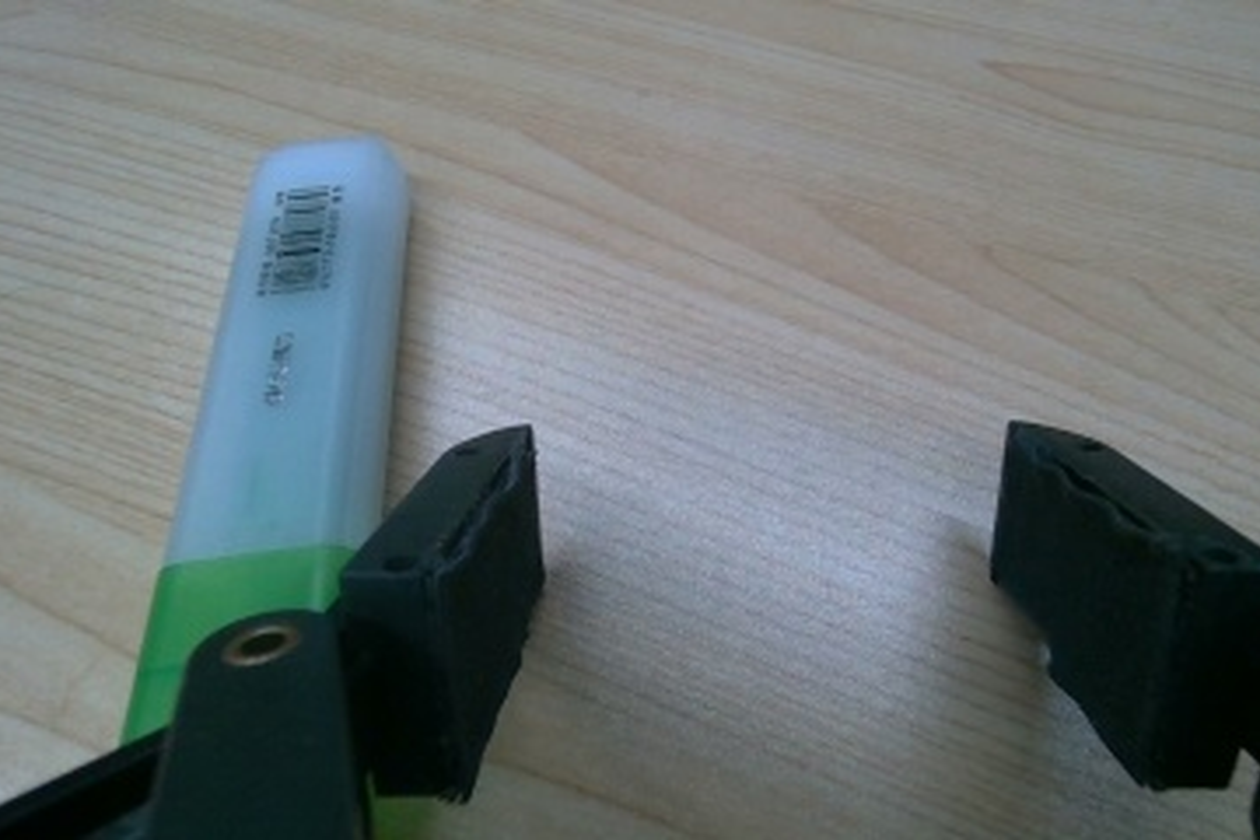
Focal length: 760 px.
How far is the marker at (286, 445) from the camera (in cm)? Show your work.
True span: about 2.4 cm
Edges: (198, 424), (381, 469)
Span in pixels = sqrt((381 - 198)^2 + (469 - 424)^2) = 188 px
Depth = focal length * true span / span in pixels = 760 * 2.4 / 188 = 9.7 cm
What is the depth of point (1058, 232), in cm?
13.9
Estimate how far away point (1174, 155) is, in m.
0.149
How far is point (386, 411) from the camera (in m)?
0.111
